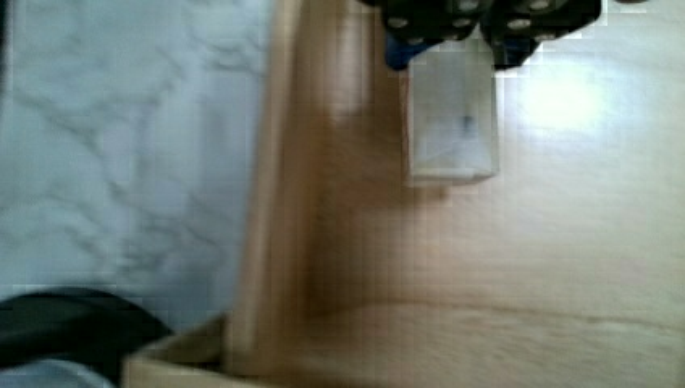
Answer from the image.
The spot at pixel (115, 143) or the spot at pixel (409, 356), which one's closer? The spot at pixel (409, 356)
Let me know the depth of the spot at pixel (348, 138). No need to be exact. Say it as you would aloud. Twenty-four centimetres
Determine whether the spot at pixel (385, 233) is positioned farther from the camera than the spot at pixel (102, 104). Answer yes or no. No
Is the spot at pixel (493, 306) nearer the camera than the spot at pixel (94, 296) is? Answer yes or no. Yes
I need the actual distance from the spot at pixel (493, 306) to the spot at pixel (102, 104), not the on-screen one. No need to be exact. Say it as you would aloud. Twenty-four centimetres
